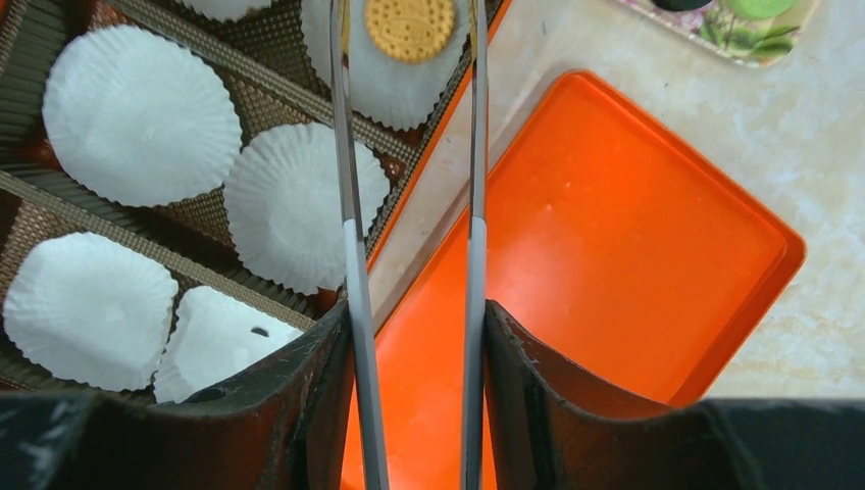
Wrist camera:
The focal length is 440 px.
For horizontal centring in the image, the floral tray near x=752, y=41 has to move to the left.
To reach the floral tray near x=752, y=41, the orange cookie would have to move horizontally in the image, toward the right.
